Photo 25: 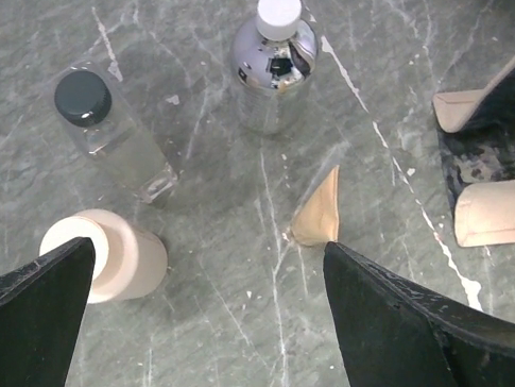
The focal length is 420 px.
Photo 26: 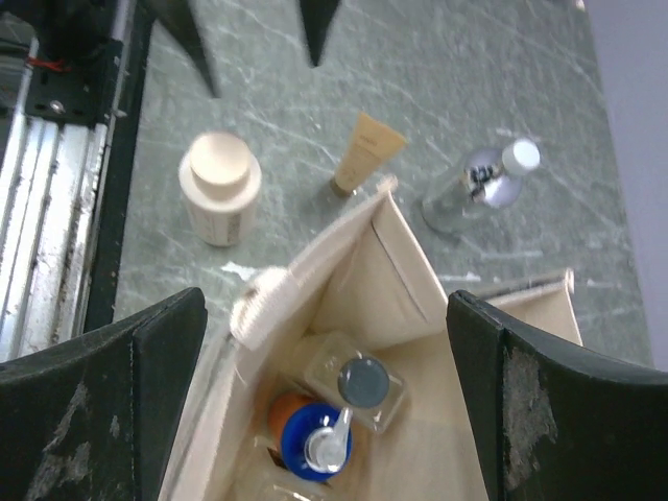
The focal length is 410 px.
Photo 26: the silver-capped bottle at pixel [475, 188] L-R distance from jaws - Right 6 in.
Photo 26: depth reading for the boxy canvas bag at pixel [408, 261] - 8 in.
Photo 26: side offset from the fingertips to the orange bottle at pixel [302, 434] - Left 1 in.
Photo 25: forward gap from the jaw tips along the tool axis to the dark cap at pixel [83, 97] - 5 in.
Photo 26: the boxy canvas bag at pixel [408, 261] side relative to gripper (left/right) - Right.
